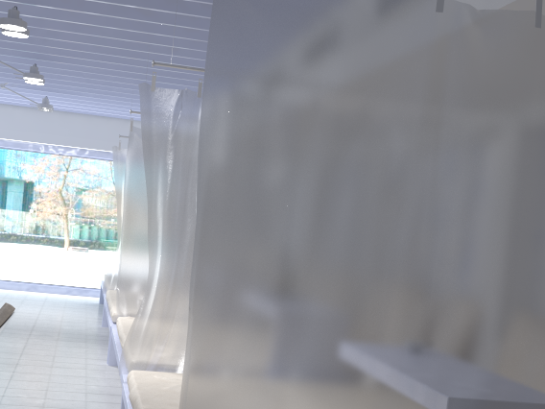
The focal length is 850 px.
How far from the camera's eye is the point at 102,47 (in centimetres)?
697

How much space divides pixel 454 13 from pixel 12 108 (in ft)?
31.7

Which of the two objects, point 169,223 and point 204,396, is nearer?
point 204,396

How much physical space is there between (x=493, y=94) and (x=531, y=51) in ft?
0.55

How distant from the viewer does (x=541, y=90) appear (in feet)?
8.11

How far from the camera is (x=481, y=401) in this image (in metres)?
2.41

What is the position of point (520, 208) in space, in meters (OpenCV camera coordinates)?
(0.70, 0.01, 2.44)

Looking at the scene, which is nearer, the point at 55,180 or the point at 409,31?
the point at 409,31

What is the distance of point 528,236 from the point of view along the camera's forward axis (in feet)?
8.06

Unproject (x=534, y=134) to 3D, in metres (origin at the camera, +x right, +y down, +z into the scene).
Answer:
(0.74, -0.19, 2.46)

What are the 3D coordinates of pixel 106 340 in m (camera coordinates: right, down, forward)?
(-1.53, 1.26, 7.76)

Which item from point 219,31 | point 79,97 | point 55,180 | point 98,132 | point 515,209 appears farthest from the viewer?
point 55,180

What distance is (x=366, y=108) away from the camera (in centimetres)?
238

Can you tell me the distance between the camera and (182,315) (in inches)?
176

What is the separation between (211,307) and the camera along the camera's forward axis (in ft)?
7.45

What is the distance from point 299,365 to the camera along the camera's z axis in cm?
230

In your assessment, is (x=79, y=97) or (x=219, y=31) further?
(x=79, y=97)

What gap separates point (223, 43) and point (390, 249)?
721mm

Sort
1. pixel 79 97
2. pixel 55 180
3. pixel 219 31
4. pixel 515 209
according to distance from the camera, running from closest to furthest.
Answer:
pixel 219 31, pixel 515 209, pixel 79 97, pixel 55 180

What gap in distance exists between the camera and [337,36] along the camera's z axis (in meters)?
2.35

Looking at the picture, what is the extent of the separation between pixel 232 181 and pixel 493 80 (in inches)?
31.0

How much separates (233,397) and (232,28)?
99 cm

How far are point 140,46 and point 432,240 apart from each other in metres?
4.72
